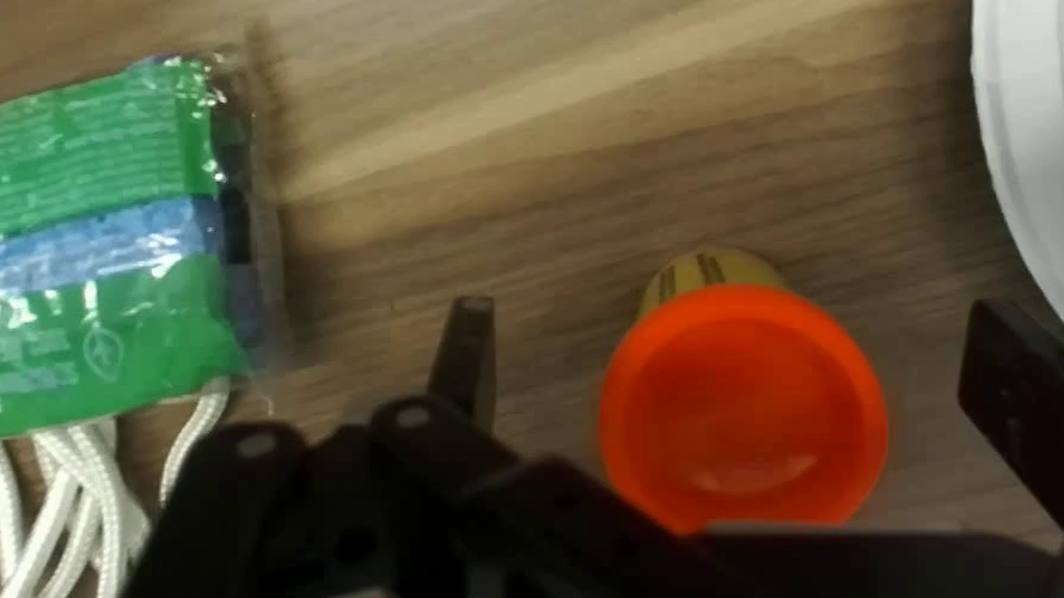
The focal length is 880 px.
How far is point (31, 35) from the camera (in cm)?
20.6
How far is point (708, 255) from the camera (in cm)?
19.6
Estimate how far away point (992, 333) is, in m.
0.149
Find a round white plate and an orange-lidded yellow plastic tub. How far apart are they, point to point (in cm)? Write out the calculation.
Round white plate: pixel (1028, 0), depth ~ 16.4 cm
Orange-lidded yellow plastic tub: pixel (743, 412), depth ~ 15.7 cm
Gap across the image ~ 9.3 cm
Depth gap = 16.4 - 15.7 = 0.7 cm
Total distance = sqrt(gap across the image**2 + depth gap**2) = sqrt(9.3**2 + 0.7**2) = 9.3 cm
